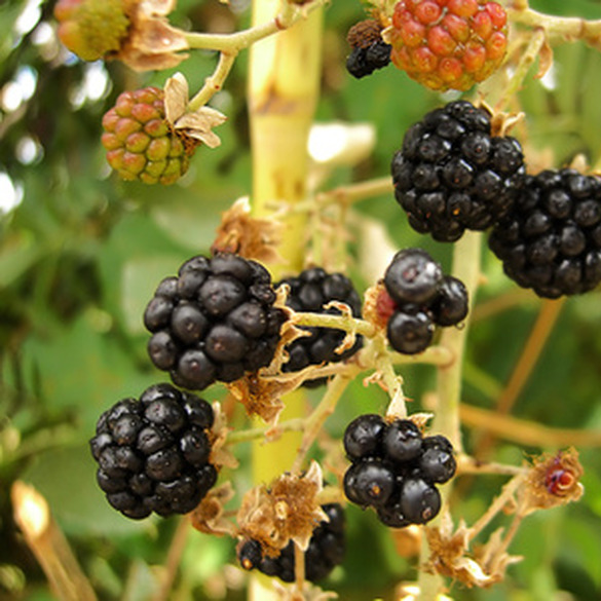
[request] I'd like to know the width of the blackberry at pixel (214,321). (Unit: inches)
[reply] around 0.7in
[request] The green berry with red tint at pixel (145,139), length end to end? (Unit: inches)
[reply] around 0.5in
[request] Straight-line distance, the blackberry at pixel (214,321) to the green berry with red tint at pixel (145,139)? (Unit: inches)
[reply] around 1.0in
